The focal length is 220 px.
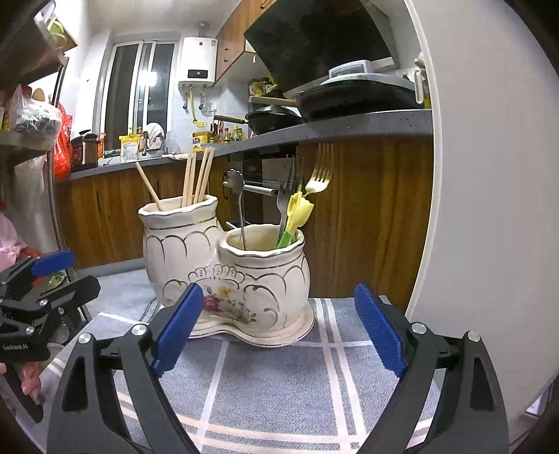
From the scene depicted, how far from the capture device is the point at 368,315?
9.0 cm

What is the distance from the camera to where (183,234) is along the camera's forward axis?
0.17 m

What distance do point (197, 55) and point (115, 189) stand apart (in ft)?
4.73

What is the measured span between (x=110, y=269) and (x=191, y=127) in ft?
4.69

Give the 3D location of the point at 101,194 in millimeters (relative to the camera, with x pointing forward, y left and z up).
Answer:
(1086, 1193, 232)

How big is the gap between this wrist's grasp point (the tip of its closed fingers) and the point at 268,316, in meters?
0.07

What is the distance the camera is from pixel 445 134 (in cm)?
16.8

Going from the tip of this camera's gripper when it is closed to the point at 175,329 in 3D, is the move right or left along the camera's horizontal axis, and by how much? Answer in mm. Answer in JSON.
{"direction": "left", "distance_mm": 43}

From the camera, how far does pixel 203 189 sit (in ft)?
0.75

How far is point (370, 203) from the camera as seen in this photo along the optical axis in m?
0.41

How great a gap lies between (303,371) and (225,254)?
137 mm

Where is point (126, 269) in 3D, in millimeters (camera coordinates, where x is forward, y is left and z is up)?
(1296, 1121, -303)

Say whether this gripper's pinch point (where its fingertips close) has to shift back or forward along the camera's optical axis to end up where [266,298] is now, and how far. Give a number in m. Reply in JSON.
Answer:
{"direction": "forward", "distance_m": 0.044}

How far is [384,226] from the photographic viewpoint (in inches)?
15.21

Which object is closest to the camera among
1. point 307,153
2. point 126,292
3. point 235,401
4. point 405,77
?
point 235,401

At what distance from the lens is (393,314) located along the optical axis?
0.08 m

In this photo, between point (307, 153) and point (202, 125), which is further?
point (202, 125)

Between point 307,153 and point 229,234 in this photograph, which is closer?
point 229,234

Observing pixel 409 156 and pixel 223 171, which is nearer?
pixel 409 156

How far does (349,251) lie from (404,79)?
0.43m

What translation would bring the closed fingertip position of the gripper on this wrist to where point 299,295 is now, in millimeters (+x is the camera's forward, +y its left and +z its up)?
(62, -20, -25)

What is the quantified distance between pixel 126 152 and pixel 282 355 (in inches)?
78.74

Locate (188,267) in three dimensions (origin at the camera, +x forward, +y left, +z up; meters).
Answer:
(0.176, 0.077, -0.034)

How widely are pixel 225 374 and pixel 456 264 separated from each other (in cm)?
27.6

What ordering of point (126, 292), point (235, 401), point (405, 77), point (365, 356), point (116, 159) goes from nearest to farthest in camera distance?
point (235, 401) → point (365, 356) → point (126, 292) → point (405, 77) → point (116, 159)

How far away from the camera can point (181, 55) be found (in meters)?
1.39

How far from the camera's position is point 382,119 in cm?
31.3
